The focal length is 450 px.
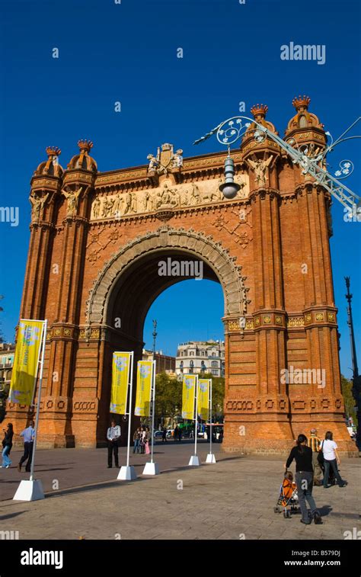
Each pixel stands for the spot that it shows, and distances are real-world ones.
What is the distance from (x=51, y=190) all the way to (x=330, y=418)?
25.6 meters

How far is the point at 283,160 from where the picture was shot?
30.2 m

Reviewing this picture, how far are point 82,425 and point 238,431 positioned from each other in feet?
34.9

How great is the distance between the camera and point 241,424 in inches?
1032

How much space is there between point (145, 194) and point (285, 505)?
27738 millimetres

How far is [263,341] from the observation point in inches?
1034

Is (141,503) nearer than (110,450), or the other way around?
(141,503)

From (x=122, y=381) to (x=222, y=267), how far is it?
14036mm

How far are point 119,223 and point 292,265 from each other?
13515 mm

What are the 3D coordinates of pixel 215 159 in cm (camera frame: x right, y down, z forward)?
(249, -925, 3206)

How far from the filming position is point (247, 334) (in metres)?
27.7

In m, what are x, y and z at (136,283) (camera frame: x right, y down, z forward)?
(-3.45, -0.42, 35.12)

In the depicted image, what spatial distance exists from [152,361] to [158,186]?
61.0 feet

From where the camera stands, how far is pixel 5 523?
805 centimetres

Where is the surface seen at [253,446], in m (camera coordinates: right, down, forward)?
(4.06, 8.71, 24.67)

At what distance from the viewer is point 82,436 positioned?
96.8 feet

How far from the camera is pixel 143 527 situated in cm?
772

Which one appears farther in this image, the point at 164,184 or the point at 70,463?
the point at 164,184

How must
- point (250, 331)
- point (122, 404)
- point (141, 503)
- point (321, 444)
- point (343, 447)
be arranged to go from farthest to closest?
point (250, 331) → point (343, 447) → point (122, 404) → point (321, 444) → point (141, 503)

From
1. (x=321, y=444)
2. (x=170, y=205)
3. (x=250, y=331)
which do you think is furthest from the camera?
(x=170, y=205)

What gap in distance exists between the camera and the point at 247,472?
16797mm

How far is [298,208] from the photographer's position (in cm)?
2897

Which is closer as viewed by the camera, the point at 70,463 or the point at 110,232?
the point at 70,463
